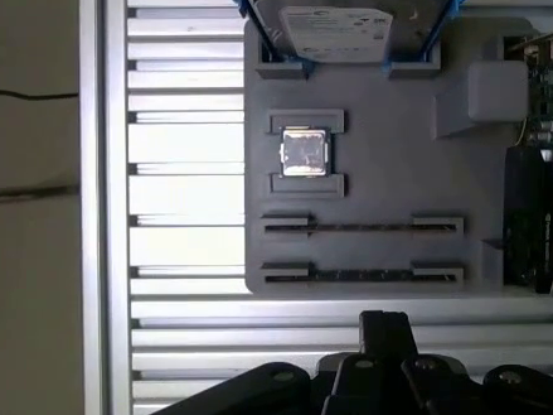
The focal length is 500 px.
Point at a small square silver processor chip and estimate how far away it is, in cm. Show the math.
Location: (305, 145)
Opposite edges: (280, 151), (328, 151)
Size in the image = 328 - 280 = 48 px
Real size: about 3.4 cm
Depth = focal length * real size / size in the image = 500 * 3.4 / 48 = 35.4 cm
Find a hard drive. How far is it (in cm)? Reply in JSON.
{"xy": [344, 4], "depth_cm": 24.5}
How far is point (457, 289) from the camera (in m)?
0.35
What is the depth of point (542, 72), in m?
0.32
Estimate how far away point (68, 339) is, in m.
1.17
